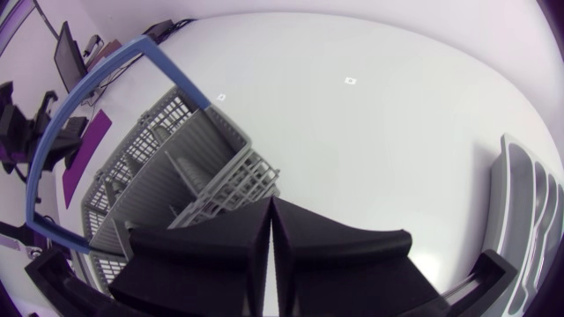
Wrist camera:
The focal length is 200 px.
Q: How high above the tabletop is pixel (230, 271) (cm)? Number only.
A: 18.9
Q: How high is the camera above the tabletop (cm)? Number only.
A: 23.1
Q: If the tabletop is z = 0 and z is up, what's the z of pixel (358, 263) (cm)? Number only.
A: 18.2
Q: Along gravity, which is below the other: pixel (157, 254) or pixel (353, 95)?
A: pixel (353, 95)
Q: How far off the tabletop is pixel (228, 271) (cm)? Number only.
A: 18.9
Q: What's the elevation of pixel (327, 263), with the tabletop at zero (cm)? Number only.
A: 18.6
